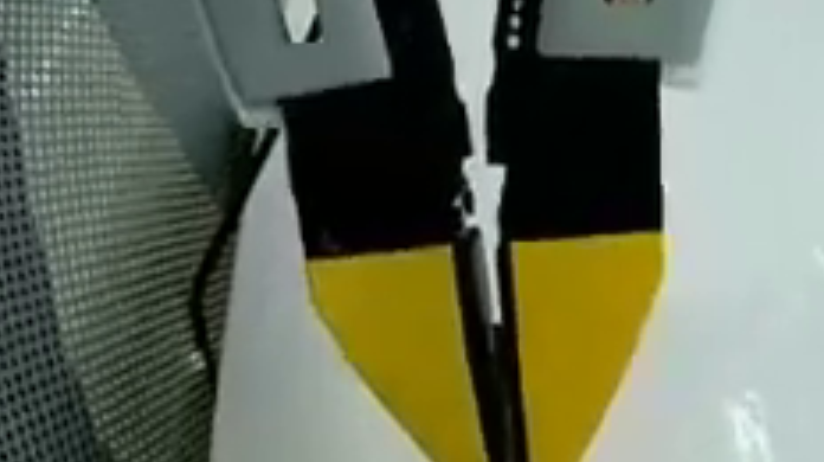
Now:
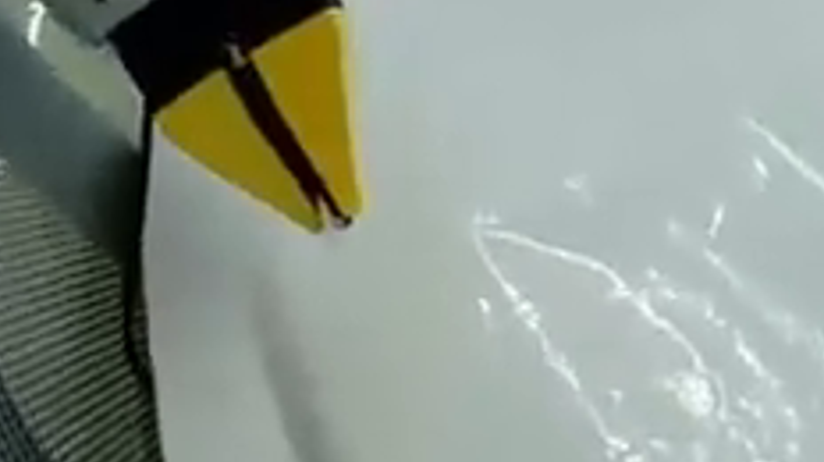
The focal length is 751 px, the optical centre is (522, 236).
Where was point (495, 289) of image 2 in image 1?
hidden
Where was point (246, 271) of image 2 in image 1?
hidden
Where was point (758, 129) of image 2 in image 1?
out of view
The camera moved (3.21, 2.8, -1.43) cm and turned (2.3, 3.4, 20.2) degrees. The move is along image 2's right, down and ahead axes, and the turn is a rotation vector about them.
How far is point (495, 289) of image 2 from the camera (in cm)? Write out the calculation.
Match in image 1: hidden, so can't triangulate
Estimated depth ≈ 22.8 cm
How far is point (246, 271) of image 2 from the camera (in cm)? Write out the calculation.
Match in image 1: hidden, so can't triangulate
Estimated depth ≈ 23.1 cm
